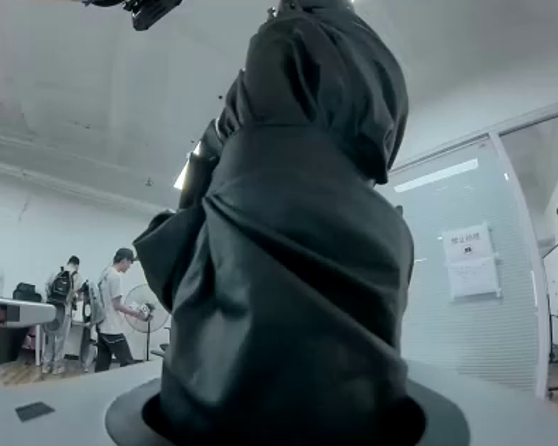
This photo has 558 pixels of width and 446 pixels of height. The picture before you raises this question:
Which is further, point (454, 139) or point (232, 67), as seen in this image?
point (232, 67)

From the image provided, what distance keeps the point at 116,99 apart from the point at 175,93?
2.848 ft

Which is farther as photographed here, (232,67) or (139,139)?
(139,139)

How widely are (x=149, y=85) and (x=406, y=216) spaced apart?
3152 millimetres

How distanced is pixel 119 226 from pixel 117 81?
221.1 cm

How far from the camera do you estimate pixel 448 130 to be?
1357 millimetres

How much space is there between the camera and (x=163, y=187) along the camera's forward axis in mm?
3115

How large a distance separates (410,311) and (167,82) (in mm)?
3391

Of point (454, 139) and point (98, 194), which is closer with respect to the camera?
point (454, 139)

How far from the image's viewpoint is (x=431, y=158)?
4.731ft

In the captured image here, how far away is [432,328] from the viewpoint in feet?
3.656

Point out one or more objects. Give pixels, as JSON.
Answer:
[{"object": "umbrella", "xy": [291, 273]}]

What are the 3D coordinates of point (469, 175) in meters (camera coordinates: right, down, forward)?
(1.308, -0.365, 1.183)

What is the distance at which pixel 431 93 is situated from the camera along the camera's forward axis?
4.972 feet

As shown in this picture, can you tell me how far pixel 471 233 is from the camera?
3.596 feet

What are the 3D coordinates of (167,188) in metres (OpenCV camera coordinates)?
(-1.737, -0.567, 3.157)

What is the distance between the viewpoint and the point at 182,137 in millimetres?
3110

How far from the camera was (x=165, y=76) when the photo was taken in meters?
2.168
